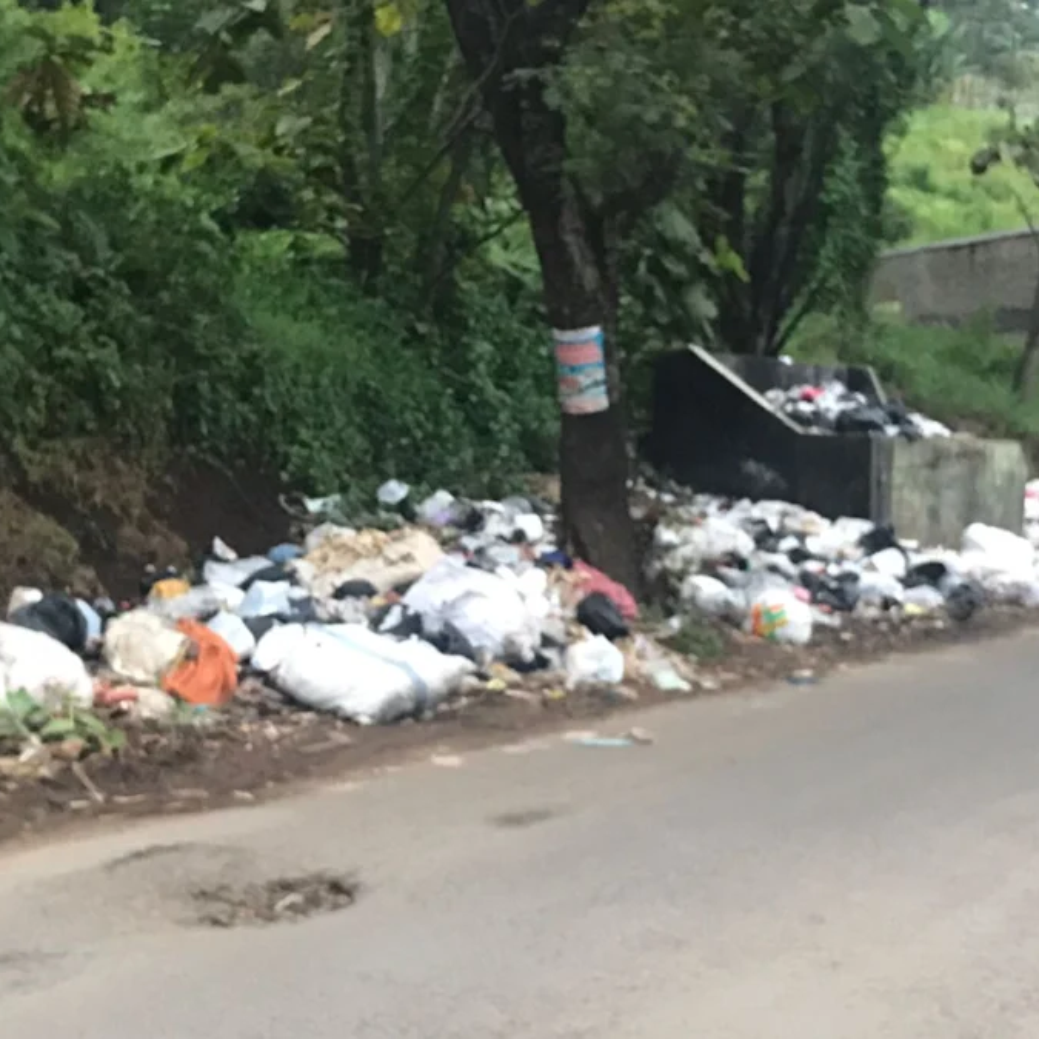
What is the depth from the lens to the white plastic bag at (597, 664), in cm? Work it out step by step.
Edge pixels: (562, 659), (625, 659)
Actual size across the view ≈ 34.7 cm
Apparent size = 625 - 562 = 63 px
Focal length ≈ 1670 px
Depth = focal length × actual size / apparent size = 1670 × 34.7 / 63 = 919.8 cm
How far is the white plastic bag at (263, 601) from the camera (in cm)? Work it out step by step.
Edge pixels: (238, 606), (291, 606)
Actual size across the view ≈ 29.5 cm
Apparent size = 291 - 238 = 53 px
Depth = focal length × actual size / apparent size = 1670 × 29.5 / 53 = 929.5 cm
